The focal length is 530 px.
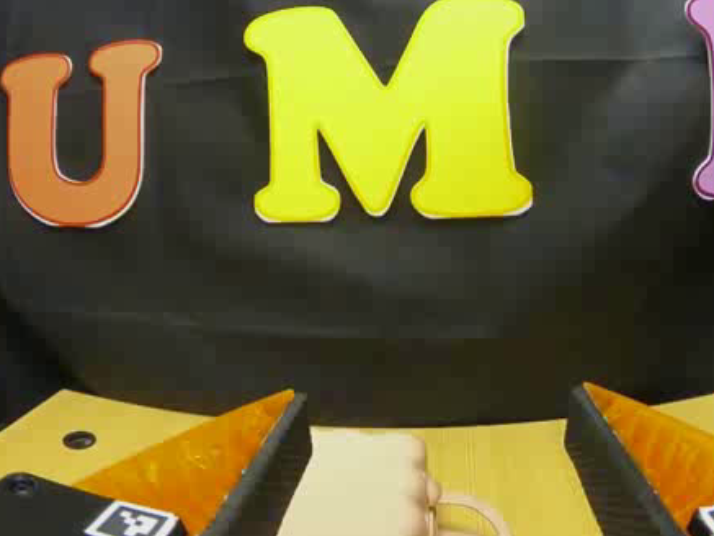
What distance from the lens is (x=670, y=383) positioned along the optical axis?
0.597m

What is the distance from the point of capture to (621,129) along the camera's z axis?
50.7cm

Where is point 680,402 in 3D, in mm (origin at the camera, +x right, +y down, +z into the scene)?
(427, 235, 598)

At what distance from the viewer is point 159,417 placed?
703 mm

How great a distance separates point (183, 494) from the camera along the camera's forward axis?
95 mm

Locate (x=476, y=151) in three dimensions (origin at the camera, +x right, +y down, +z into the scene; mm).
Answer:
(130, -144, 542)

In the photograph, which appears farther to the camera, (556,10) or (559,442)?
(559,442)

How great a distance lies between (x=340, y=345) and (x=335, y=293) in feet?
0.253

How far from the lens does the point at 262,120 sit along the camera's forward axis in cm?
57.9

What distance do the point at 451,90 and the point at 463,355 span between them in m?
0.354

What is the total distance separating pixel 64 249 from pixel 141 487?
684 mm

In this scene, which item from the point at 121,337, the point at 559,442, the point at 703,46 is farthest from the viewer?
the point at 121,337

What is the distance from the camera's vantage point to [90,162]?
2.063 ft

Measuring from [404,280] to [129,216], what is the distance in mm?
365

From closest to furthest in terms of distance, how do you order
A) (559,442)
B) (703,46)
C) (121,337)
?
(703,46) < (559,442) < (121,337)

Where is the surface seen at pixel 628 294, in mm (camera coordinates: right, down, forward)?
(321, 48, 564)

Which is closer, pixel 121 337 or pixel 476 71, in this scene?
pixel 476 71

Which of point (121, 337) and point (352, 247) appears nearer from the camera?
point (352, 247)

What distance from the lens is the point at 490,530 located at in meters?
0.455

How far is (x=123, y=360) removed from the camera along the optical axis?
0.700 meters

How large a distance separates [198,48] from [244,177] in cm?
19.5

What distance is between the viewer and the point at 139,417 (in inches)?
27.64

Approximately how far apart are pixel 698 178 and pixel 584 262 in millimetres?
181
